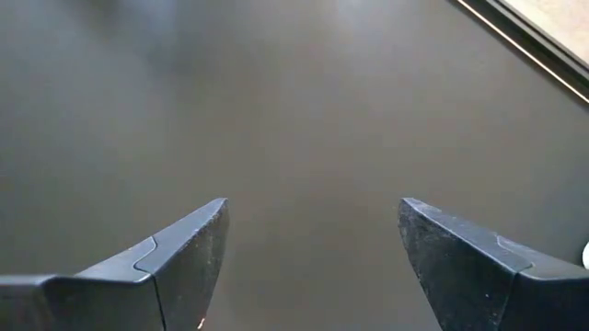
What depth does the camera see the spot at pixel 46,76 at? Tell me briefly.
Answer:
The spot at pixel 46,76 lies at roughly 0.351 m from the camera.
Camera distance of the spot at pixel 282,281? Tell me briefly.
Answer:
The spot at pixel 282,281 has a depth from the camera of 0.293 m.
How far is the spot at pixel 423,32 from me, looking through this camera? Tell me briefly.
Answer:
The spot at pixel 423,32 sits 0.392 m from the camera.
Distance from the spot at pixel 423,32 to the spot at pixel 395,61? Tell me briefly.
Answer:
Going straight from the spot at pixel 395,61 to the spot at pixel 423,32 covers 0.064 m.
Estimate the real-world distance between the spot at pixel 534,195 and the spot at pixel 46,76. Tell me briefly.
Answer:
Straight-line distance, the spot at pixel 534,195 to the spot at pixel 46,76: 0.580 m.
Could you work out the distance between the spot at pixel 433,302 and the spot at pixel 282,281? Tell me briefly.
Answer:
The distance from the spot at pixel 433,302 to the spot at pixel 282,281 is 0.223 m.
The spot at pixel 534,195 nearer to the lens than the spot at pixel 433,302? (yes/no)
Answer:
no
